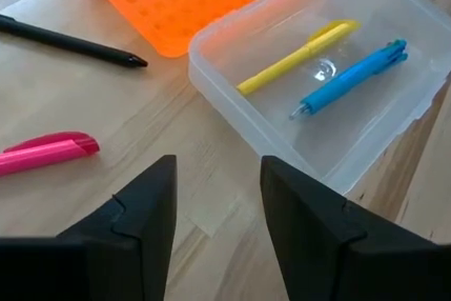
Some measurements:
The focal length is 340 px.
Suppose a hand presses on the camera-view right side of the yellow pen at pixel (x=339, y=28) and shoves it sideways; will the yellow pen at pixel (x=339, y=28) go toward the gripper or away from the gripper?
toward the gripper
Which way does the yellow pen at pixel (x=339, y=28) travel if it's shoved inward, toward the photo's middle, left or right?
left
After giving the photo a quarter turn to the right, is the gripper below or above the blue pen at pixel (x=383, y=59)?
above
